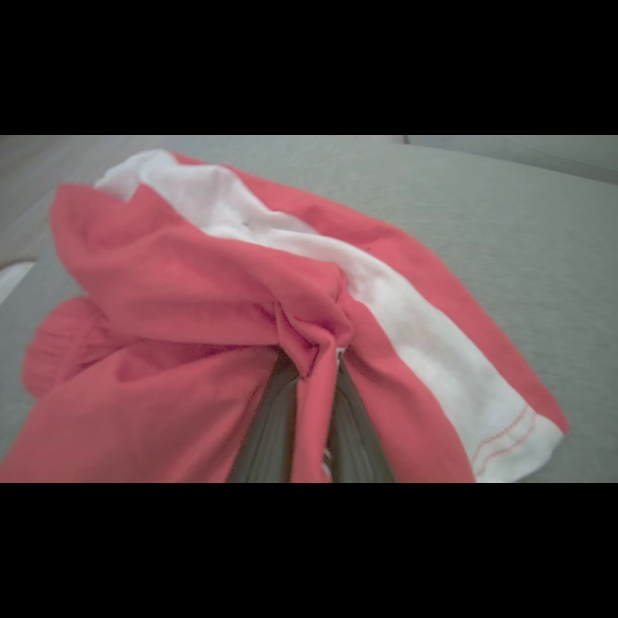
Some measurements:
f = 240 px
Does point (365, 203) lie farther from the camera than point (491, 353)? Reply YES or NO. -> YES.
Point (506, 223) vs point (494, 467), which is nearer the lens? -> Point (494, 467).
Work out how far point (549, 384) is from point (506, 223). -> Around 12.4 cm.
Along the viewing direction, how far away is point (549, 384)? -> Around 10.9 cm.
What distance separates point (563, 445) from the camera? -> Around 9.6 cm.
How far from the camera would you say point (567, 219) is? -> Around 17.8 cm.
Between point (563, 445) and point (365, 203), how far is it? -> Around 17.4 cm.
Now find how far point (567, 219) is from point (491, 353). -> Around 18.1 cm.
